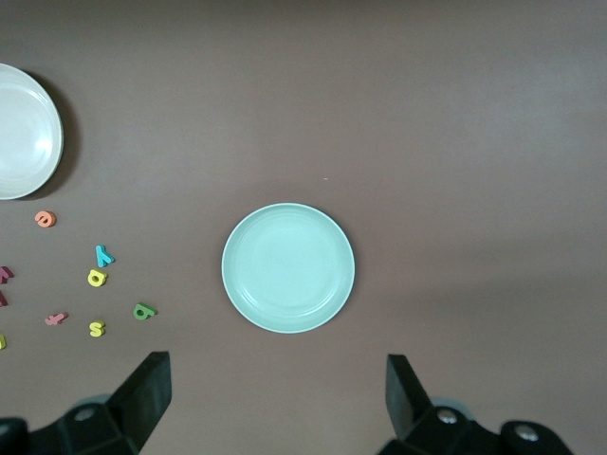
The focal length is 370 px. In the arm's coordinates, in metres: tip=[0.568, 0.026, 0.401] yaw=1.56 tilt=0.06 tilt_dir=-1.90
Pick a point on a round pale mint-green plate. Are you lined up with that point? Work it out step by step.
Round pale mint-green plate: pixel (287, 261)
Spot straight below the gripper: (311, 242)
Error right in the picture ~ -0.038 m
Error up in the picture ~ -0.028 m
Picture right, in the arm's axes = (cos(yaw), sin(yaw)) = (cos(1.56), sin(1.56)) = (0.011, 1.000)
Picture up, in the arm's axes = (-sin(yaw), cos(yaw)) = (-1.000, 0.011)
Move = error right * picture right + error up * picture up = -0.038 * (0.011, 1.000) + (-0.028) * (-1.000, 0.011) = (0.028, -0.038) m
New position = tip + move = (0.568, 0.026) + (0.028, -0.038) = (0.596, -0.012) m
Distance to move = sqrt(0.028**2 + (-0.038)**2) = 0.047 m
Lined up (within 0.02 m)? 0.047 >= 0.02, so no
